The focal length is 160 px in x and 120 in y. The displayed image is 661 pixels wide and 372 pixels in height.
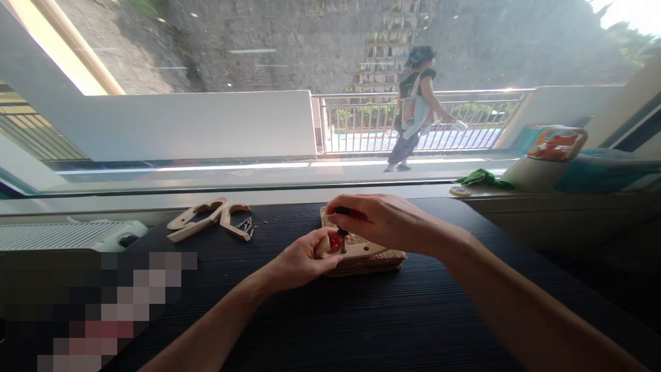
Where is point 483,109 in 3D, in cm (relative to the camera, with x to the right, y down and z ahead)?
(245.5, -170.7, 270.6)

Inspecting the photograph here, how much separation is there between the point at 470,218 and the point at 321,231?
1.184 feet

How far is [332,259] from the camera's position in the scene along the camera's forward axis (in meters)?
0.23

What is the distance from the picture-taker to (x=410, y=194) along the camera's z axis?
1.641 feet

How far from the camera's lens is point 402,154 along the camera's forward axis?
1967mm

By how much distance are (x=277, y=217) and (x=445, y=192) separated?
1.669 feet

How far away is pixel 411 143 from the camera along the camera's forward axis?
1.82 m

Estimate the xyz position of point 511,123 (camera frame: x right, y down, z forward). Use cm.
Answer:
(322.2, -154.4, 298.9)

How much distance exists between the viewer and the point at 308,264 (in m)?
0.21

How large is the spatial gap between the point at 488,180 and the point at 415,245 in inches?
22.92

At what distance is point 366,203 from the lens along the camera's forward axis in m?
0.16

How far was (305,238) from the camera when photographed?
0.752 feet

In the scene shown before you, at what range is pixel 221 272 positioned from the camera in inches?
10.97

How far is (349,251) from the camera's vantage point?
26.0 centimetres

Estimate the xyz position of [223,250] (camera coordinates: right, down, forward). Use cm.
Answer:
(-21.4, 16.3, 32.1)
